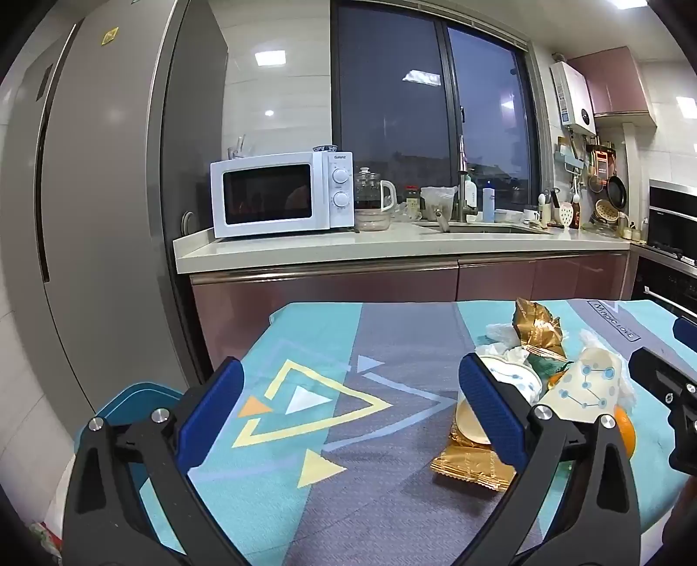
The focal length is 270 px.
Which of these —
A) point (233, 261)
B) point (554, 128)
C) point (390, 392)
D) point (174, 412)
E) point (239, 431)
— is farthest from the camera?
point (554, 128)

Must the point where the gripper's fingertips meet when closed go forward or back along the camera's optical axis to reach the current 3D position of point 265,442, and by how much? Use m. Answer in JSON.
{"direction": "forward", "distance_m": 0.059}

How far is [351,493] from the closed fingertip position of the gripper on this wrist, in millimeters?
116

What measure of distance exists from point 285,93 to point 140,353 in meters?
1.144

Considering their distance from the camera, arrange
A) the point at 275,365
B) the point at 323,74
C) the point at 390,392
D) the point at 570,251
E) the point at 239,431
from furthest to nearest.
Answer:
the point at 323,74 → the point at 570,251 → the point at 275,365 → the point at 390,392 → the point at 239,431

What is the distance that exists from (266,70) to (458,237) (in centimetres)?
110.0

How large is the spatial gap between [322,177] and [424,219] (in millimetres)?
629

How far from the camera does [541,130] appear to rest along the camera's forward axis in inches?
50.58

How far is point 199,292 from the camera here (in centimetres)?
60.3

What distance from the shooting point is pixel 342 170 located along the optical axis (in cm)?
77.2

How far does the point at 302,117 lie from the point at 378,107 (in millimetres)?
419

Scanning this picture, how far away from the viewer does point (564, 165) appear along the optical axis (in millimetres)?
1224

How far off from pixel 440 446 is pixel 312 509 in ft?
0.372

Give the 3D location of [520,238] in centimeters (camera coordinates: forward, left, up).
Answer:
(72.3, -53.9, 13.5)

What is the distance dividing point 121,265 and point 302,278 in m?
0.458

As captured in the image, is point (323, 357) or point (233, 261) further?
point (233, 261)

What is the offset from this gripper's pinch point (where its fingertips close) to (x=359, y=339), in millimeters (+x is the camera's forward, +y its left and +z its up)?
(232, -12, -45)

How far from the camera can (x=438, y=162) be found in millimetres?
1294

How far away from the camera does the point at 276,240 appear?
2.357 feet

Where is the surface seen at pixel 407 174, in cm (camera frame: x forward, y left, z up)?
(128.6, -29.2, 55.1)

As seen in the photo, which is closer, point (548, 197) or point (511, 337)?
point (511, 337)

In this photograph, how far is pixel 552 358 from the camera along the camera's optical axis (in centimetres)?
22.8

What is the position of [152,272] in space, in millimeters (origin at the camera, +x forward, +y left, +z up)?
(480, 444, 19)

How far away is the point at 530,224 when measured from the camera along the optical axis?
1.112 meters

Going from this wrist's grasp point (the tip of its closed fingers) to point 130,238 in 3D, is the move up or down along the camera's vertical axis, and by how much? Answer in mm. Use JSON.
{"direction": "up", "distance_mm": 131}

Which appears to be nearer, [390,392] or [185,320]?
[390,392]

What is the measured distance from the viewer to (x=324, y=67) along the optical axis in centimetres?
94.5
